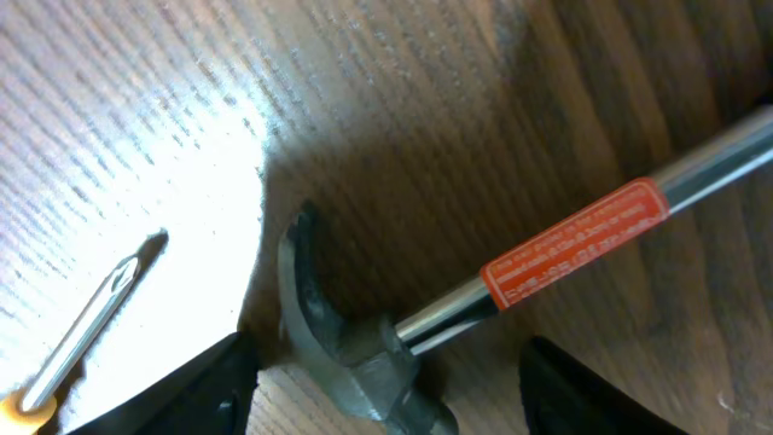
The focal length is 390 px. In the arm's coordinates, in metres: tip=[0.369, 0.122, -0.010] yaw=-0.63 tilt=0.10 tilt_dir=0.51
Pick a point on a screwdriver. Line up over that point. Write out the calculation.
Screwdriver: pixel (28, 405)
Where the gripper would land: (385, 356)
Gap right in the image ≈ -0.084 m
Gap up in the image ≈ -0.009 m
Image right, in the arm's axes = (cos(yaw), sin(yaw)) = (cos(-0.63), sin(-0.63)) = (0.808, -0.589)
Image up, in the arm's axes = (-sin(yaw), cos(yaw)) = (0.589, 0.808)
Move = gap right * image right + gap up * image up = -0.084 * (0.808, -0.589) + (-0.009) * (0.589, 0.808) = (-0.073, 0.042) m
Target = tip + move = (0.369, 0.122) + (-0.073, 0.042) = (0.296, 0.164) m
Length of the move = sqrt((-0.073)^2 + 0.042^2) = 0.084 m
Lined up before the move (within 0.02 m)? 0.084 >= 0.02, so no
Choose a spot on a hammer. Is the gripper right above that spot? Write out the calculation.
Hammer: pixel (355, 355)
Where the gripper would land: (385, 356)
Gap right in the image ≈ -0.007 m
Gap up in the image ≈ 0.011 m
Image right, in the arm's axes = (cos(yaw), sin(yaw)) = (cos(-0.63), sin(-0.63)) = (0.808, -0.589)
Image up, in the arm's axes = (-sin(yaw), cos(yaw)) = (0.589, 0.808)
Move = gap right * image right + gap up * image up = -0.007 * (0.808, -0.589) + 0.011 * (0.589, 0.808) = (0.001, 0.013) m
Target = tip + move = (0.369, 0.122) + (0.001, 0.013) = (0.370, 0.135) m
Length of the move = sqrt(0.001^2 + 0.013^2) = 0.013 m
Lined up (within 0.02 m)? 0.013 < 0.02, so yes
